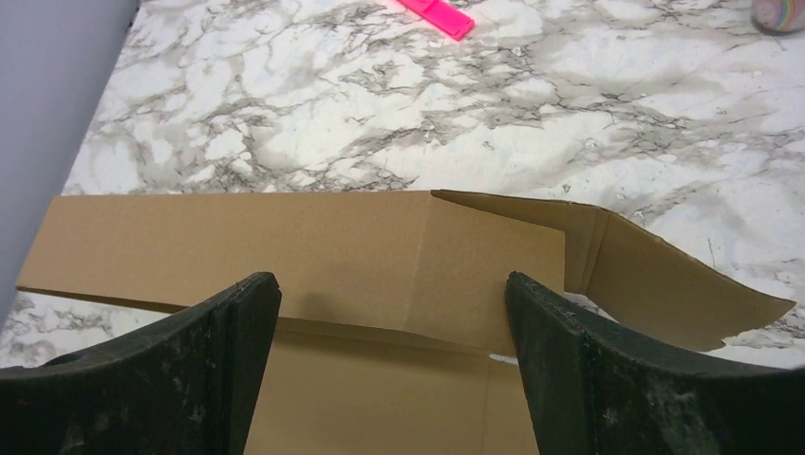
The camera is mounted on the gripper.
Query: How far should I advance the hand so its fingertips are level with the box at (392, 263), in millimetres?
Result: roughly 12 millimetres
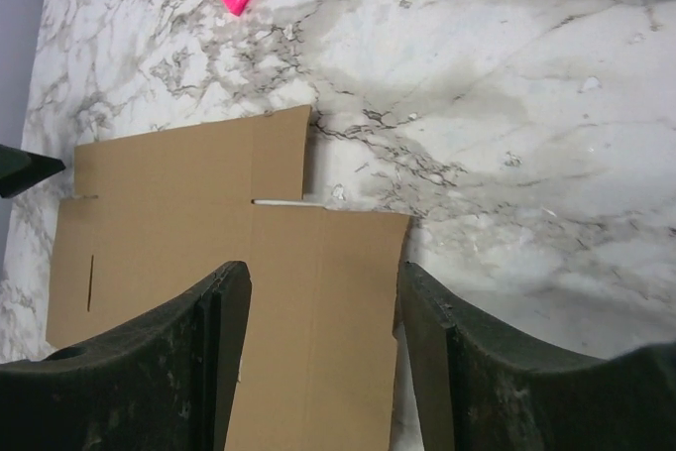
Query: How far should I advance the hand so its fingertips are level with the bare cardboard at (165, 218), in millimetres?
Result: roughly 154 millimetres
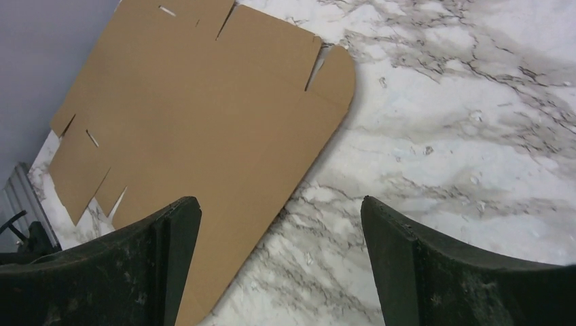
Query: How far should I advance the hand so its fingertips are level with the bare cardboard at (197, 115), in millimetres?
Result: roughly 224 millimetres
